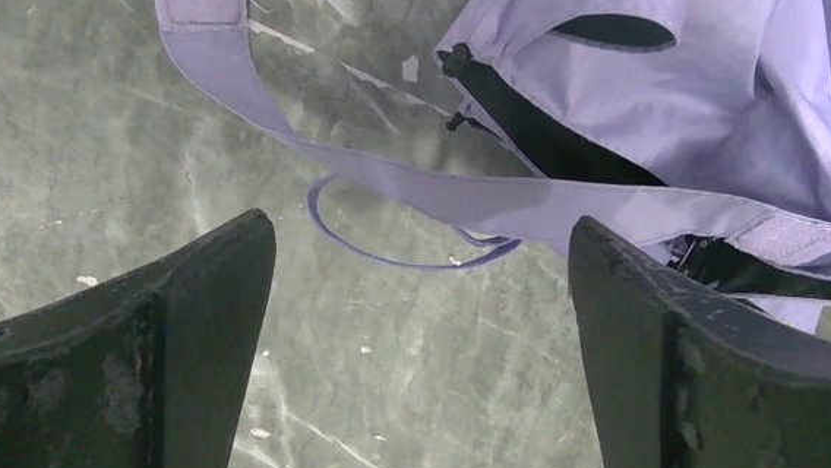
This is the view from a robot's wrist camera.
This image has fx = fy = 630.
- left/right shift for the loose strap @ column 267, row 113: 0.054 meters left.
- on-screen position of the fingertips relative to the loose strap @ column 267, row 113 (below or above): Below.
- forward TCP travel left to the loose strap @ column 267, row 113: 0.062 meters.
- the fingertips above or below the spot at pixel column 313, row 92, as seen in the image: Below.
